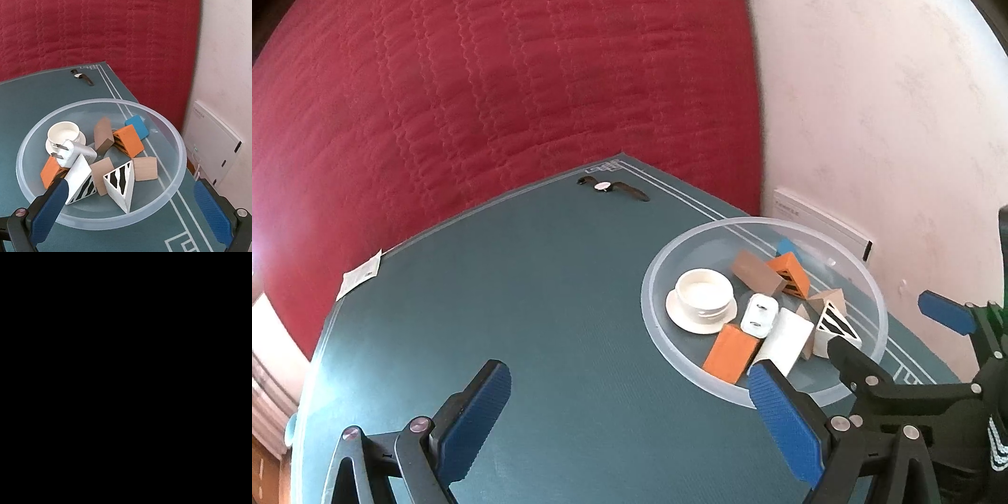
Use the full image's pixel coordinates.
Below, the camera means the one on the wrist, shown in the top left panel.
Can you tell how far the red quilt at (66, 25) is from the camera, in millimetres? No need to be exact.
524 mm
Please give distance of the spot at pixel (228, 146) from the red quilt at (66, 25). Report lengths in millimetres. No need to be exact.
915 mm
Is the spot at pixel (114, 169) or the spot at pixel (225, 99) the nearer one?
the spot at pixel (114, 169)
